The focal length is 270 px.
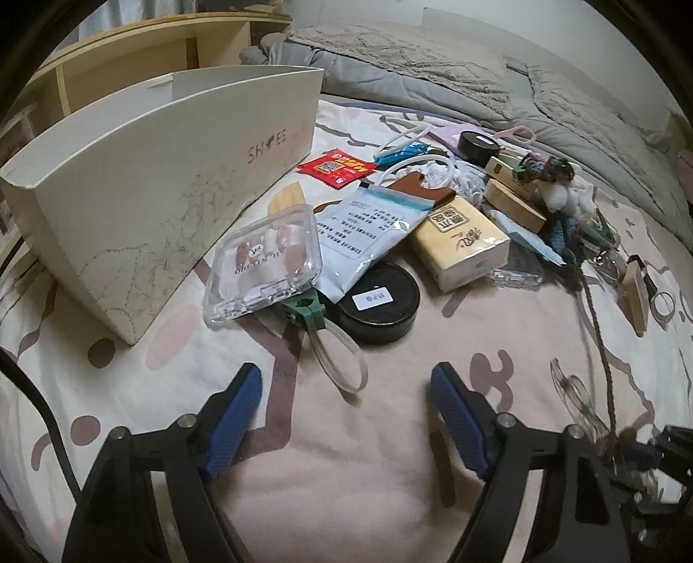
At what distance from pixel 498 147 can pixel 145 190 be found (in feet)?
1.087

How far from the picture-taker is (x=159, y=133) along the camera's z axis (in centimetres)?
8.9

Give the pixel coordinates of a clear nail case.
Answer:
(264,264)

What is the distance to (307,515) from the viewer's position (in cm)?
8.4

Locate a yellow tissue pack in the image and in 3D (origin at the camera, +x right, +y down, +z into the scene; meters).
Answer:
[459,243], at (0.073, -0.035, 0.157)

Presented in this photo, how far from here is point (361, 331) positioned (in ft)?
0.458

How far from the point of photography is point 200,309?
0.491 feet

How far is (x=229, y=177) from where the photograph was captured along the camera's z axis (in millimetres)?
173

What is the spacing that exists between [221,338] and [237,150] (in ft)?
0.447

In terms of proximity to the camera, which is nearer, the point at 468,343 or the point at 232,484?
the point at 232,484

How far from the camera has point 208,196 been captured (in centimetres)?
16.0

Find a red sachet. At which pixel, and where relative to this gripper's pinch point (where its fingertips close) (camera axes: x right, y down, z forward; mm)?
[338,167], offset (-7, -182, 145)

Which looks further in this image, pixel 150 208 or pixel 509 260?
pixel 509 260

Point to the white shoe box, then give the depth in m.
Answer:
(143, 173), 0.094 m

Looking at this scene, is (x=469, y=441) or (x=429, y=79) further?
(x=429, y=79)

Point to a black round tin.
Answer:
(377,299)

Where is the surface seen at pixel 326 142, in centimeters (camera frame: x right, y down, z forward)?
(-2.5, -21.0, 31.8)

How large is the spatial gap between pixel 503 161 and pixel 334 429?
12.13 inches

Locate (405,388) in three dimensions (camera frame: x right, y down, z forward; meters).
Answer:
(0.030, 0.046, 0.127)

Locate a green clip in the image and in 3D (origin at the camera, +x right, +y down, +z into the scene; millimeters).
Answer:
[329,342], at (-8, 24, 142)

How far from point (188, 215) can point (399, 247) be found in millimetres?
149

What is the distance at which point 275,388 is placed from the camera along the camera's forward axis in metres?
0.123

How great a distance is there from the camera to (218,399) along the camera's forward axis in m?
0.084
